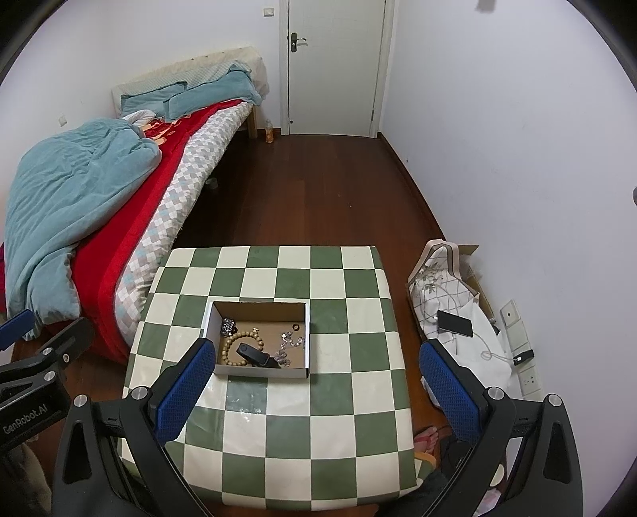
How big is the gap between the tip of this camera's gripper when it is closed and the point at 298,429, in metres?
0.31

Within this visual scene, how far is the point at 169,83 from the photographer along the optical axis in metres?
1.36

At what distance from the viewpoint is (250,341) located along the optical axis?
0.44 meters

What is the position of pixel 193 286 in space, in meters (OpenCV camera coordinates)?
(-0.281, 0.036, 0.507)

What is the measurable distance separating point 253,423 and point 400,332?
72.3 centimetres

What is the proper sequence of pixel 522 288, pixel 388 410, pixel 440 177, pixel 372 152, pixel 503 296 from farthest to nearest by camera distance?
pixel 372 152
pixel 440 177
pixel 503 296
pixel 522 288
pixel 388 410

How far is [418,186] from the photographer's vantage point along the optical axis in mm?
1438

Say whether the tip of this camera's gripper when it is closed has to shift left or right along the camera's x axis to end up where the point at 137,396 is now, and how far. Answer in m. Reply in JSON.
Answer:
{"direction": "left", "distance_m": 0.063}

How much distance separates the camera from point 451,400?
0.243 ft

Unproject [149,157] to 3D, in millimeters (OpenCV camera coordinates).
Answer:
(-646, -438, 711)

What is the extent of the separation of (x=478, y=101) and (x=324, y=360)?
115.0cm

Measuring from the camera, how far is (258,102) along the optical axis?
1550 mm

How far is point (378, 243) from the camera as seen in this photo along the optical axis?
1213 mm

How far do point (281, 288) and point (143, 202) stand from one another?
0.57m

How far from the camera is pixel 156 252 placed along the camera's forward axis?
57.9 centimetres

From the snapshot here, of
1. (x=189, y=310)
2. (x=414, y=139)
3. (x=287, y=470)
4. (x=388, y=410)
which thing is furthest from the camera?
(x=414, y=139)

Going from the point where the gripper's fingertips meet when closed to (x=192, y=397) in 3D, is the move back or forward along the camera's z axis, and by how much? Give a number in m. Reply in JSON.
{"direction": "back", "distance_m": 0.049}

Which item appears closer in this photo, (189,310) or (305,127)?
(189,310)

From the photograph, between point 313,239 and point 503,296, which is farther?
point 313,239

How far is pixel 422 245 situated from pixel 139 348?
4.237 ft

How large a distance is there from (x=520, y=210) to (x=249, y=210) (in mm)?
1314

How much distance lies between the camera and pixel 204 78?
4.595ft

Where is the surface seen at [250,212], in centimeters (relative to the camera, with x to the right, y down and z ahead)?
(-37.9, -33.0, 133.0)

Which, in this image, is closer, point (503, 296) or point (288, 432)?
point (288, 432)

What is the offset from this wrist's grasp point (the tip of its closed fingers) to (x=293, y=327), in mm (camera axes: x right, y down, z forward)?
(-46, 72, 327)

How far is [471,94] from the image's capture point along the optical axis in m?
0.72

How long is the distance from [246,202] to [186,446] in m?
1.31
